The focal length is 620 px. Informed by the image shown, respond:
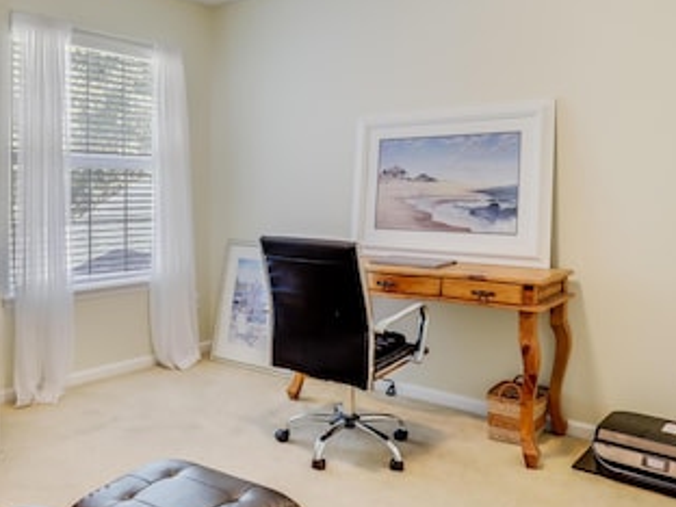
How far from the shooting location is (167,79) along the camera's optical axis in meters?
3.93

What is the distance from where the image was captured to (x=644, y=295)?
3.24 meters

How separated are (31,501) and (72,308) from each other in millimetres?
1366

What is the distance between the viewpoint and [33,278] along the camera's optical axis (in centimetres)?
320

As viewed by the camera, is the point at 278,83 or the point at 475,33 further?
the point at 278,83

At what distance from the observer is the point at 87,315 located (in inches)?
143

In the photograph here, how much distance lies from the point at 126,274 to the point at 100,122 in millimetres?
997

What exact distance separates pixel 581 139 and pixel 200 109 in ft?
8.02

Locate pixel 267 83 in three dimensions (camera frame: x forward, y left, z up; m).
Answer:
(4.18, 0.49, 1.18)

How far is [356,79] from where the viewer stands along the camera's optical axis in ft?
12.7

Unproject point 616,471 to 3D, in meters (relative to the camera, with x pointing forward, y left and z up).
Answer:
(2.92, -1.08, -0.87)

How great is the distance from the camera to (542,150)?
3350 mm

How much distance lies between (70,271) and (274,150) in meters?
1.59

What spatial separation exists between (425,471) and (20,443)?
6.04 ft

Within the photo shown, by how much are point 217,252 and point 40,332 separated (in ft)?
5.04

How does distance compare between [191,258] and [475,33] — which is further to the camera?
[191,258]

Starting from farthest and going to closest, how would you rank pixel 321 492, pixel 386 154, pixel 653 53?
pixel 386 154 > pixel 653 53 > pixel 321 492

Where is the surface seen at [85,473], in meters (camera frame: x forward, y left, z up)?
(2.53, 1.07, -0.93)

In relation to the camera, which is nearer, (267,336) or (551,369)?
(551,369)

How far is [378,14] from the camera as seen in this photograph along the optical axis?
375 cm

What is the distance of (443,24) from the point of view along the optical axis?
3.56 metres

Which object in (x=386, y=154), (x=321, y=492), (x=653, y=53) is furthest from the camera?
(x=386, y=154)

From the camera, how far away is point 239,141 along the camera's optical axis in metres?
4.33
